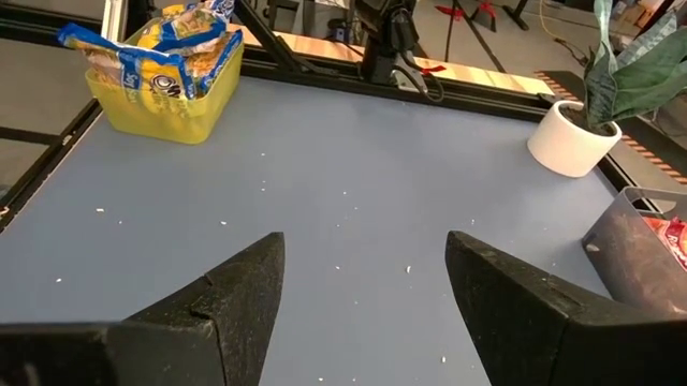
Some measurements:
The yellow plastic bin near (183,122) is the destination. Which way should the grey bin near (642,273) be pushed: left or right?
left
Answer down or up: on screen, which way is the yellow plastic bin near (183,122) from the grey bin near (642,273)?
up
